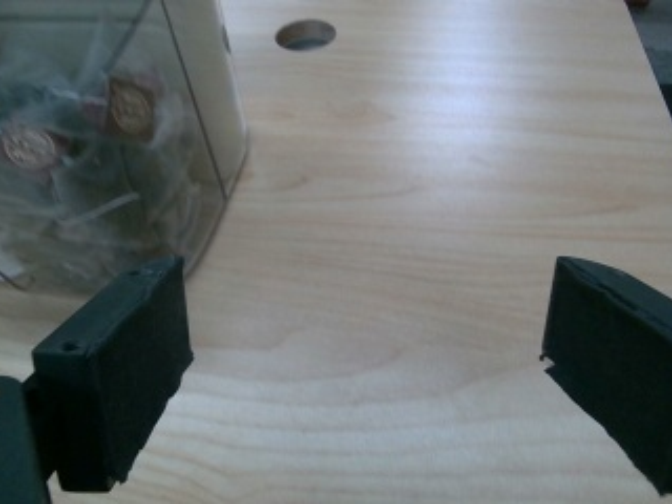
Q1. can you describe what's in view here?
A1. two dark gripper fingers reach in from the left and right over a pale wood-grain surface. at the upper left there's a clear-sided container holding what look like small wrapped packets with reddish-brown labels. there's also a round hole in the surface near the top.

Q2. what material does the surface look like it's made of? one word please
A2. wood

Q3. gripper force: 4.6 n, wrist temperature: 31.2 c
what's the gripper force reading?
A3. 4.6 n

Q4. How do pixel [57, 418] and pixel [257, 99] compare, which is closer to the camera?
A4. Pixel [57, 418] is closer.

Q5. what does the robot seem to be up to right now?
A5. not clear, the open gripper isn't holding anything

